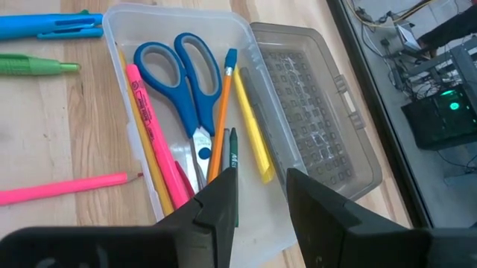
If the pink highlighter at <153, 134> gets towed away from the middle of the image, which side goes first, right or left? Left.
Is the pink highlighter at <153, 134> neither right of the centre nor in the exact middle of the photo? Yes.
